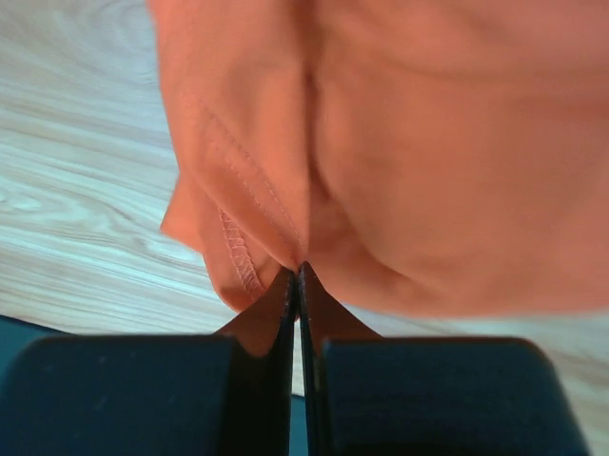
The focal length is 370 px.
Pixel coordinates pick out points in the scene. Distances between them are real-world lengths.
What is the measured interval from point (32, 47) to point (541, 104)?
7.76 inches

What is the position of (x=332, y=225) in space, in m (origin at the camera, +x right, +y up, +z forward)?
(0.014, 0.000, 0.157)

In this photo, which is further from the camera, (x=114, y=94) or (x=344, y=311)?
(x=114, y=94)

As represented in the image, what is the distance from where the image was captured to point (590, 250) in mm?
143

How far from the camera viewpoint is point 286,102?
14.1 centimetres

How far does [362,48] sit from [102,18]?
0.327 ft

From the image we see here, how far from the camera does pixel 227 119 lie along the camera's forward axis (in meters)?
0.15

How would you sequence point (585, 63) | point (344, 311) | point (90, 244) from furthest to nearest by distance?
point (90, 244) → point (585, 63) → point (344, 311)

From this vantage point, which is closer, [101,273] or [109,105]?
[109,105]

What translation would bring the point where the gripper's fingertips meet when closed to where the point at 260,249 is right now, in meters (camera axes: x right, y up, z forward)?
(-0.016, 0.011, 0.008)

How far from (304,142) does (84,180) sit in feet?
0.35

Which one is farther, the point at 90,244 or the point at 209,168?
the point at 90,244

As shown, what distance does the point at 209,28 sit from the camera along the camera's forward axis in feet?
0.44

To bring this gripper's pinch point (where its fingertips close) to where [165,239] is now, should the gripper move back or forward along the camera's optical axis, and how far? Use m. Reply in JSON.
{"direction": "forward", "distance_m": 0.028}

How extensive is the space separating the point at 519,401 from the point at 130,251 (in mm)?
184

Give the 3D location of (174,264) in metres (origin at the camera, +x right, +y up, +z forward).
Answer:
(-0.062, -0.019, 0.182)

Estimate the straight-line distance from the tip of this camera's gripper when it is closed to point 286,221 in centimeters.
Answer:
2.3

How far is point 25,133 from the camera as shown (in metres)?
0.17

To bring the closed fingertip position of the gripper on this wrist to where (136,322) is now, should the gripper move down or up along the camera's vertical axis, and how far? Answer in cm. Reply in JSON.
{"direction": "down", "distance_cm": 3.3}

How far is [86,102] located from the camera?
6.08 inches

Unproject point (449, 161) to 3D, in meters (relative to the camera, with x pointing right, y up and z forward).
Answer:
(0.056, 0.024, 0.139)

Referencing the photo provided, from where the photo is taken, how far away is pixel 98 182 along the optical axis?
17.0 cm

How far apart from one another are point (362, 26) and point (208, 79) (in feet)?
0.20

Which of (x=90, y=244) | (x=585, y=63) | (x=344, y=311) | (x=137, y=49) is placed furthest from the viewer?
(x=90, y=244)

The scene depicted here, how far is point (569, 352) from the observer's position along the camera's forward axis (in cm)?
16.6

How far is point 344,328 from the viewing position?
86 mm

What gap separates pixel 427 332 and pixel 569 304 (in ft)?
0.20
